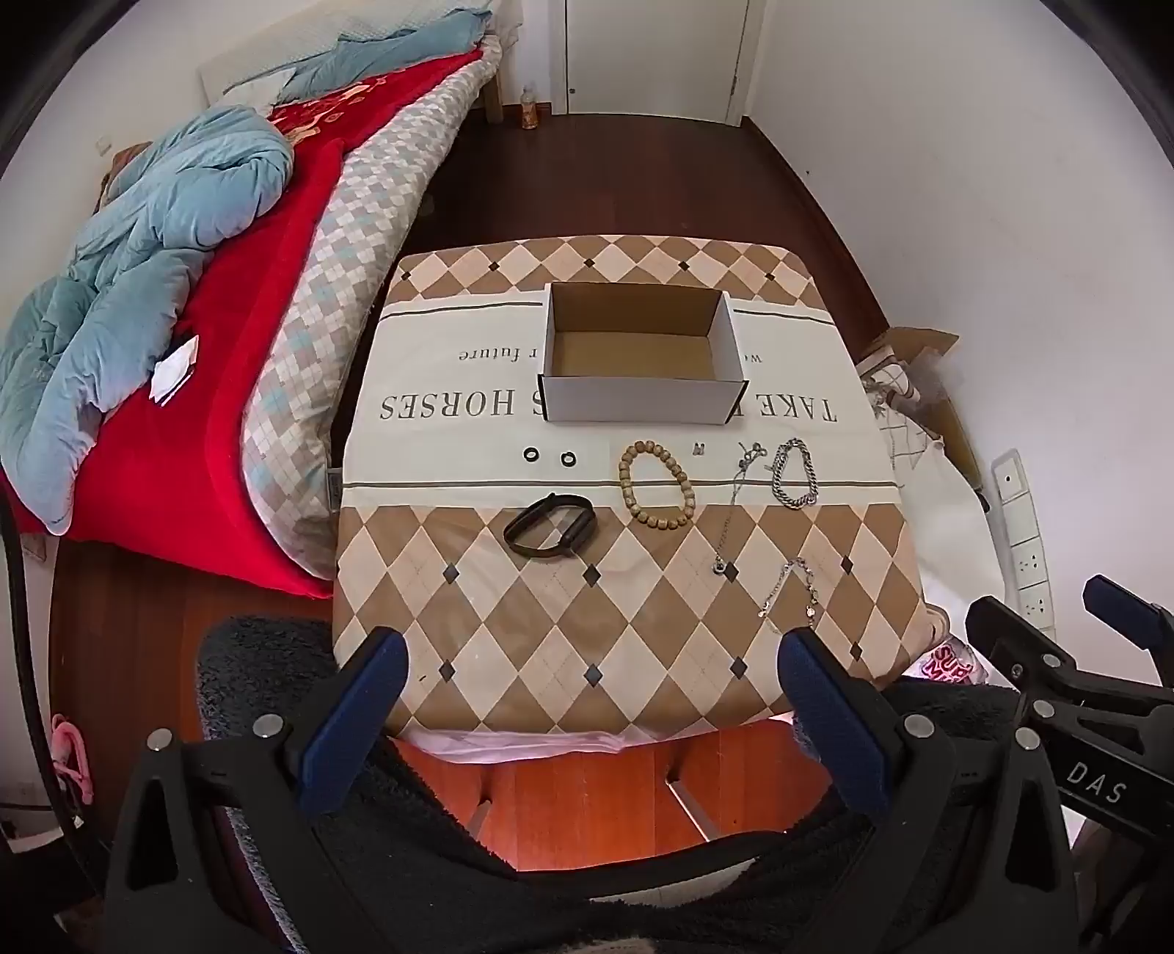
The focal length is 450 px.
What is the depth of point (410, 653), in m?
0.342
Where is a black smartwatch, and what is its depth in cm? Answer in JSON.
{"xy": [580, 531], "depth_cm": 37.4}
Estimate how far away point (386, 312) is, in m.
0.484
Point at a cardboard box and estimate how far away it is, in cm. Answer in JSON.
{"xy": [625, 352], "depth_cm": 45.6}
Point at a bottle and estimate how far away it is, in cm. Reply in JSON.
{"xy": [527, 120], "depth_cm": 149.2}
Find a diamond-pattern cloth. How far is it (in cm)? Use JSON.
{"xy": [385, 177], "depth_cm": 60.7}
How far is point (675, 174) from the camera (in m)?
1.360
